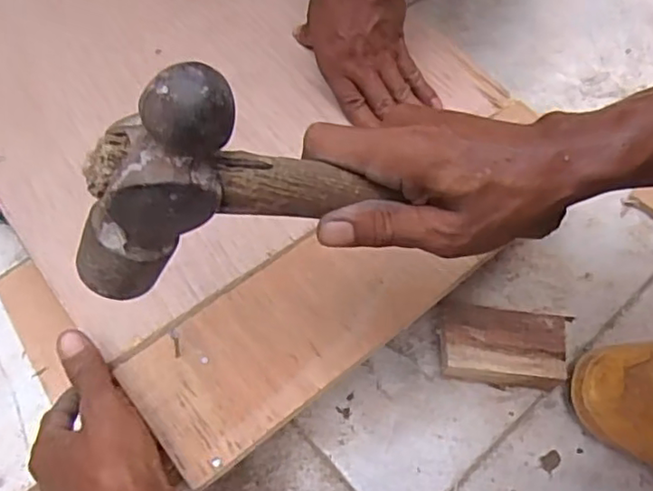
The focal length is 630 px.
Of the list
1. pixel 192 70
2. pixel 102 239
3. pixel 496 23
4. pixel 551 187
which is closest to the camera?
pixel 192 70

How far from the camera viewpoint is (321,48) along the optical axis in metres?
0.505

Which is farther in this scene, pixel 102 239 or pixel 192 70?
pixel 102 239

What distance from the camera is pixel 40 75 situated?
0.542m

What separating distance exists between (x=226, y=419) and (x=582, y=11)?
2.053ft

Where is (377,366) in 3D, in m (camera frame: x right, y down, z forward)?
(0.044, 0.103, 0.534)

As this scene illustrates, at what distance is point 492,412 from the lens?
1.693 feet

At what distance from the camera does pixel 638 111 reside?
12.04 inches

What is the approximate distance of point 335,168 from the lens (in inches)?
11.21

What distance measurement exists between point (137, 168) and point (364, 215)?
0.343 feet

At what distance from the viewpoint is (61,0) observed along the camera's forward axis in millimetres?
593

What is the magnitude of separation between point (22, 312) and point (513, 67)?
1.776 feet

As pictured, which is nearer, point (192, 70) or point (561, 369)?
point (192, 70)

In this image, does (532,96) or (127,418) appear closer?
(127,418)

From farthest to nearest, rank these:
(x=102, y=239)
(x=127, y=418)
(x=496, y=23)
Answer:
1. (x=496, y=23)
2. (x=127, y=418)
3. (x=102, y=239)

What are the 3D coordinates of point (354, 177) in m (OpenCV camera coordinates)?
(0.013, -0.031, 0.288)

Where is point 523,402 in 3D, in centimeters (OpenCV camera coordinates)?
(16.3, 13.0, 51.9)

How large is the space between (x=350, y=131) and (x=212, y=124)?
8.4cm

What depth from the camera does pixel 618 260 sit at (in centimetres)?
58.5

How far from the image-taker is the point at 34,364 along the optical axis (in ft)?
1.703

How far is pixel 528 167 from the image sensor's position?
0.286 meters

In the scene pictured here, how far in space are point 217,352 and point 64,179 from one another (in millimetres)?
186

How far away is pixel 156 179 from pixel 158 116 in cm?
2.6
